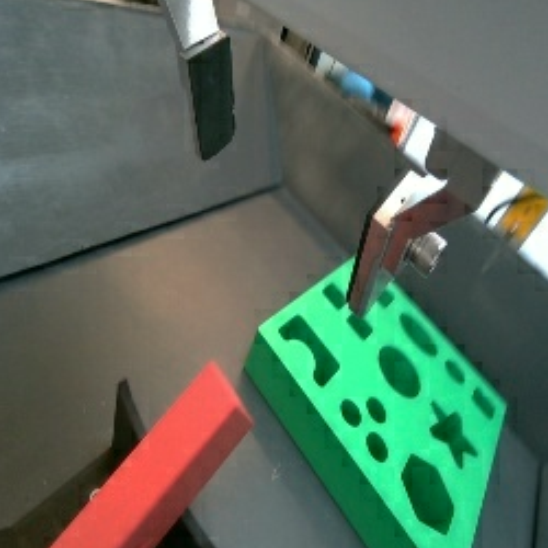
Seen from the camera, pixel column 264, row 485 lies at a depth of 30.8 cm.
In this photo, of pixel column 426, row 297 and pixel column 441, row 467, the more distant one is pixel column 426, row 297.
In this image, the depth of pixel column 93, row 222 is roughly 37.6 cm.
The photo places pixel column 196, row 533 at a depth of 21.2 cm.
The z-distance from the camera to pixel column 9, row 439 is 25.2 cm.
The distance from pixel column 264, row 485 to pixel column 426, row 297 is 34.0 cm.
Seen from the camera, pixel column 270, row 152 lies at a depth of 61.0 cm.
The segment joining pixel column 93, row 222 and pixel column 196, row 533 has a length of 28.0 cm.
